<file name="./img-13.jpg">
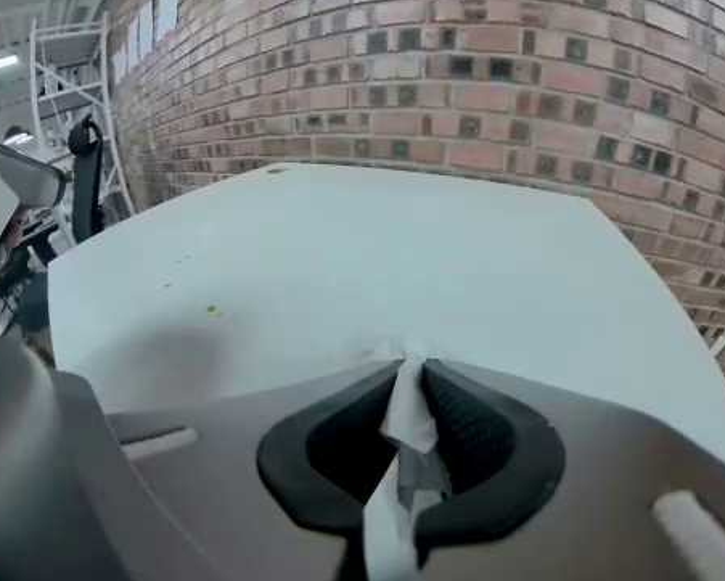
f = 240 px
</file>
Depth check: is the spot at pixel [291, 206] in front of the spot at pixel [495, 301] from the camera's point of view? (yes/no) No.
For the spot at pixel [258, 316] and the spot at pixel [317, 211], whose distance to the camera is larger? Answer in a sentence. The spot at pixel [317, 211] sits farther back.
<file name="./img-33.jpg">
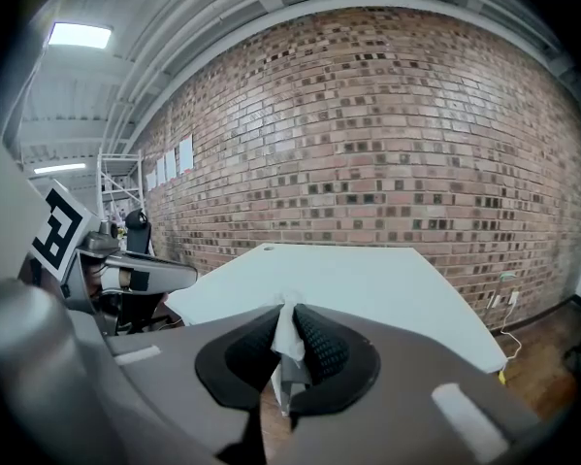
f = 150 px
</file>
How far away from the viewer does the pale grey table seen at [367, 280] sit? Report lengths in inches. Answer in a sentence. It's about 15.4 inches away.
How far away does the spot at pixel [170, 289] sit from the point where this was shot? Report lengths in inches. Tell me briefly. 5.0 inches from the camera.
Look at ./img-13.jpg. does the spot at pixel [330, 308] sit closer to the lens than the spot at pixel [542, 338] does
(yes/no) No.
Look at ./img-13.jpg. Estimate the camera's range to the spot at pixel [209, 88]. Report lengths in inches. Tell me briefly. 25.0 inches, roughly.
